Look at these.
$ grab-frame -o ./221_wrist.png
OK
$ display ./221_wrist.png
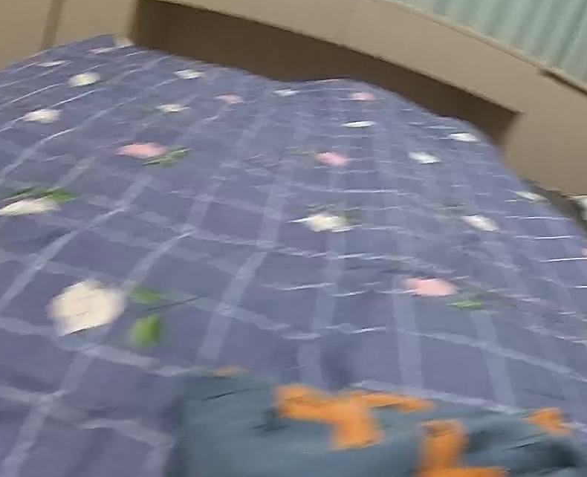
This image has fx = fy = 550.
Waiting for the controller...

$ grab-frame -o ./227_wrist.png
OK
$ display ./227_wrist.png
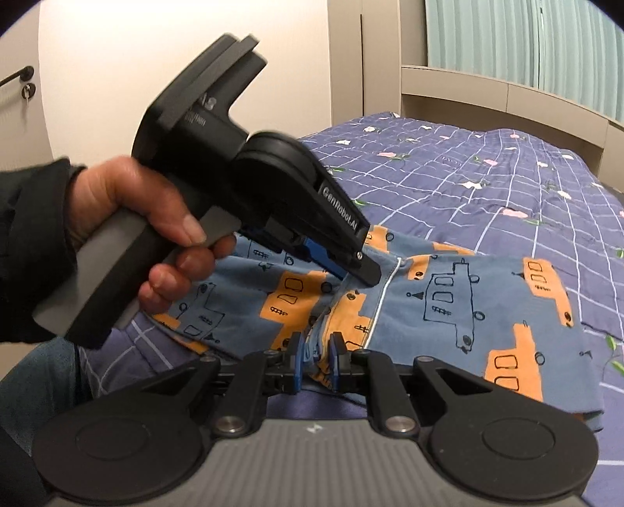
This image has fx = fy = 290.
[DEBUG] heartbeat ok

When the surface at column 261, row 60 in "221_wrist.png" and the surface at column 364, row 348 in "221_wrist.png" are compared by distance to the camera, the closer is the surface at column 364, row 348 in "221_wrist.png".
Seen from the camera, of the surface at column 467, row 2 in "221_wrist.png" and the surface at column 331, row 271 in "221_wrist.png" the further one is the surface at column 467, row 2 in "221_wrist.png".
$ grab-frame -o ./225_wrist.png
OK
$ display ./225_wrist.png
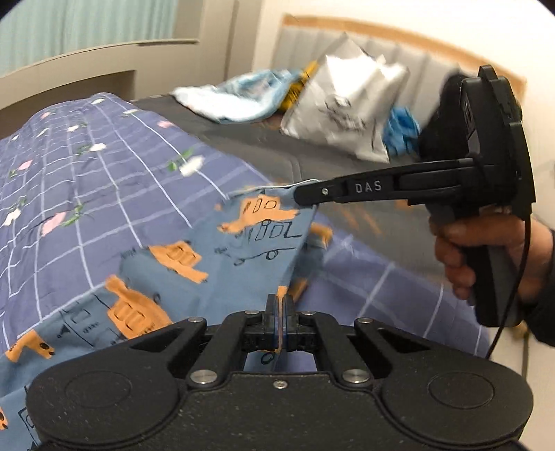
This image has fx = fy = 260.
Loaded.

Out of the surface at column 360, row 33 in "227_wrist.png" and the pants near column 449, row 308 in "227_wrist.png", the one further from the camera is the surface at column 360, row 33 in "227_wrist.png".
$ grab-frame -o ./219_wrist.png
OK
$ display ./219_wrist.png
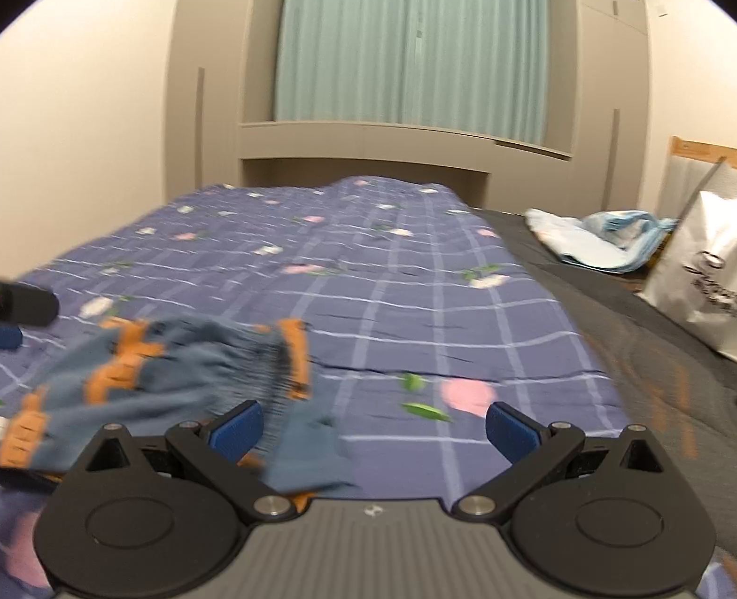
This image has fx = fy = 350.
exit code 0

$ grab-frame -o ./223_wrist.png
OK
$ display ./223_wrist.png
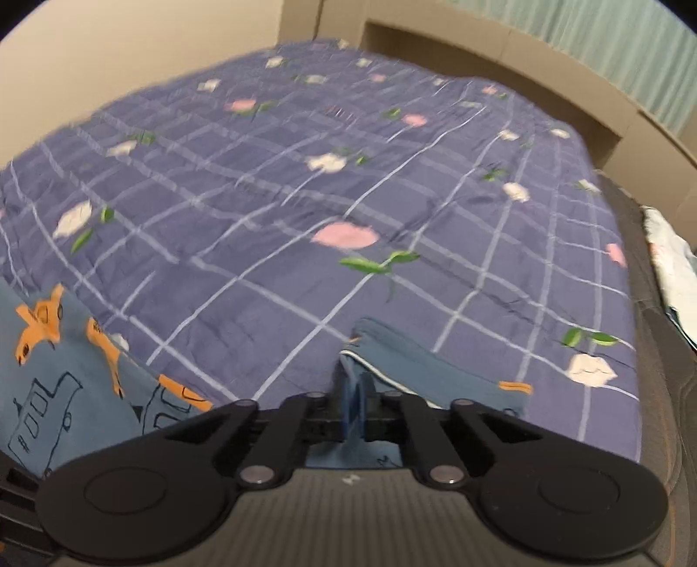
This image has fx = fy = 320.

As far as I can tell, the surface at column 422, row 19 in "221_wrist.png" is one hundred sixty-five centimetres from the camera.
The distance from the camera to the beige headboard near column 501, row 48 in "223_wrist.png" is ninety-eight centimetres.
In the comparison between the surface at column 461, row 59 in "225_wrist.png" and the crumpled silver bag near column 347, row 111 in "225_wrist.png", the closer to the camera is the crumpled silver bag near column 347, row 111 in "225_wrist.png".
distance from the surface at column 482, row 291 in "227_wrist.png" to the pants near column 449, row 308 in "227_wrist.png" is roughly four centimetres
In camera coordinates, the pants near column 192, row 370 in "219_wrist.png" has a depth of eighteen centimetres.
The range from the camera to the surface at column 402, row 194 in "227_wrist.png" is forty-three centimetres.
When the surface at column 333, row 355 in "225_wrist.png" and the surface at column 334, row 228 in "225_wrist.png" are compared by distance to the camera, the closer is the surface at column 333, row 355 in "225_wrist.png".
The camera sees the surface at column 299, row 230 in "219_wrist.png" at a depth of sixty-six centimetres.
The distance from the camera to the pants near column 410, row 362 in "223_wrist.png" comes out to nineteen centimetres.
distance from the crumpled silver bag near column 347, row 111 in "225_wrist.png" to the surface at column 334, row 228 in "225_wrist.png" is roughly forty-two centimetres
